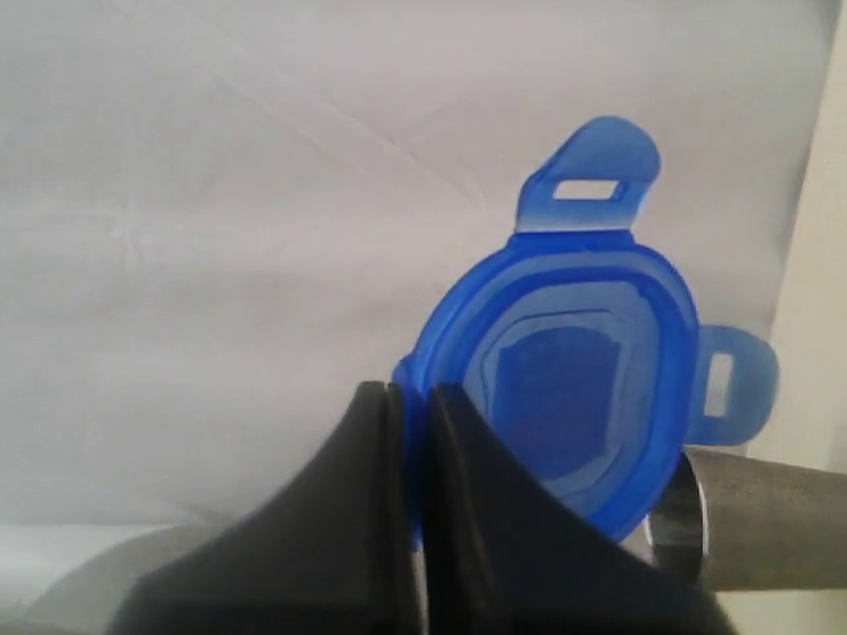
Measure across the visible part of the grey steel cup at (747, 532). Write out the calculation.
Real size ≈ 6.9 cm
Endpoints: (747, 458), (747, 590)
Size in pixels = 590 − 458 = 132 px
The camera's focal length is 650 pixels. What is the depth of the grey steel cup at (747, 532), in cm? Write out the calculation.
Depth = focal length × real size / size in pixels = 650 × 6.9 / 132 = 34.0 cm
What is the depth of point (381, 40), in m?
0.473
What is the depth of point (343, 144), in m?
0.489
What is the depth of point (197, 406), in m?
0.530
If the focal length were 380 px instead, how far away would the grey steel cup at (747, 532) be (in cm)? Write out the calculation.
Depth = focal length × real size / size in pixels = 380 × 6.9 / 132 = 19.9 cm
